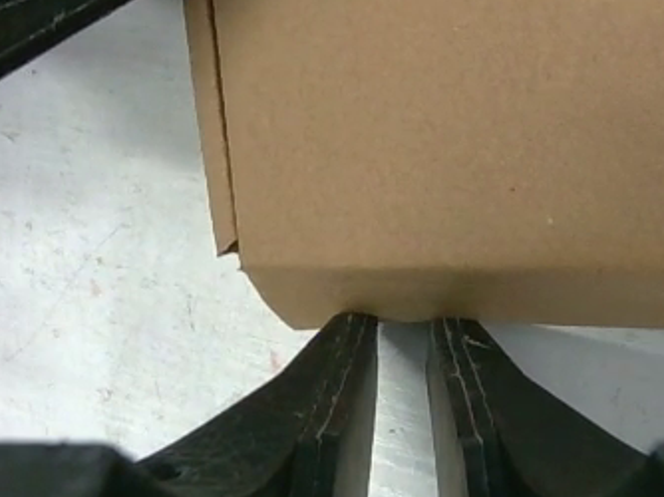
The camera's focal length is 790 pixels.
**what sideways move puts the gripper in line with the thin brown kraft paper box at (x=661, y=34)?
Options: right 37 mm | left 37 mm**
right 37 mm

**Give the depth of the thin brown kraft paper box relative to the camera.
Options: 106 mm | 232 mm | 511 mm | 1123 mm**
106 mm

